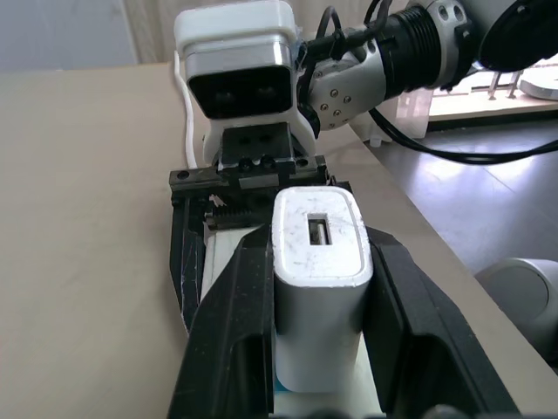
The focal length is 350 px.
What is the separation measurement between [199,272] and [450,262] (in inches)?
5.58

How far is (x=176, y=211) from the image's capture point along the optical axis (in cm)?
17.7

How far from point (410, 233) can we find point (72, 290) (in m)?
0.207

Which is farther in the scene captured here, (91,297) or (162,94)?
(162,94)

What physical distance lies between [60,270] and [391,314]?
21.0 centimetres

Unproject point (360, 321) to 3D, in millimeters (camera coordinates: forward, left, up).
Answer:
(82, -19, -27)

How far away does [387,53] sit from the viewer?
233 millimetres

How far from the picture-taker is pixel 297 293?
0.075 metres

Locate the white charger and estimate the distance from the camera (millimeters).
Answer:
(320, 287), 74 millimeters

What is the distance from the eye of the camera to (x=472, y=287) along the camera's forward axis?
182 millimetres

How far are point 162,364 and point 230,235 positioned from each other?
0.220 ft

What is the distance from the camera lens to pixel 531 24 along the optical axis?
208 mm

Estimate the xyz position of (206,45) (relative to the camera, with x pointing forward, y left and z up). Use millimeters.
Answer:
(134, 29, 65)

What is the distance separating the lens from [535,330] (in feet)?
0.955

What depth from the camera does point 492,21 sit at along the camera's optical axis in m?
0.212

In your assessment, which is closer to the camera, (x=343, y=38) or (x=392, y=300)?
(x=392, y=300)

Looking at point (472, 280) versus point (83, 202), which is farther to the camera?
point (83, 202)

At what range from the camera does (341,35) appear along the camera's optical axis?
15.2 centimetres
